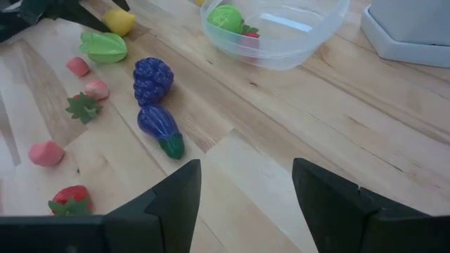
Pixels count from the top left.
Would a gripper moving from the strawberry at column 71, row 203 to the purple eggplant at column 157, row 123 need to go leftward in the frame?
No
Suppose the strawberry at column 71, row 203 and the purple eggplant swapped positions. From the camera's view, which side of the strawberry at column 71, row 203 would the purple eggplant sit on, right or left?
Left
In top-left-origin pixel coordinates, would checking whether the y of the strawberry at column 71, row 203 exceeds the y of the purple eggplant return true?
Yes
